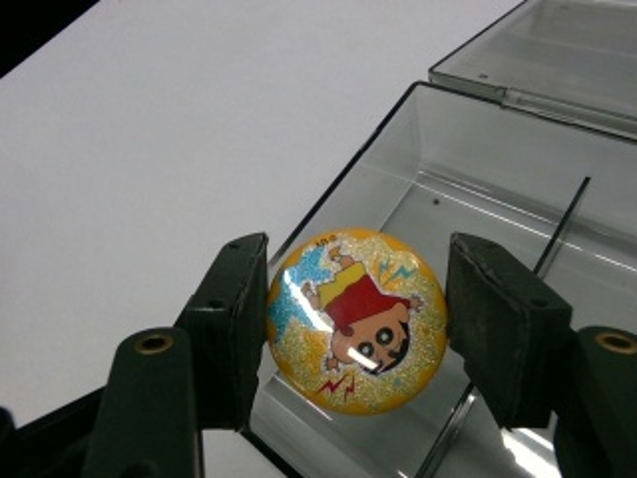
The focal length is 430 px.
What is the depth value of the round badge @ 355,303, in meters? 0.088 meters
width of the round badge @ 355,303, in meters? 0.037 meters
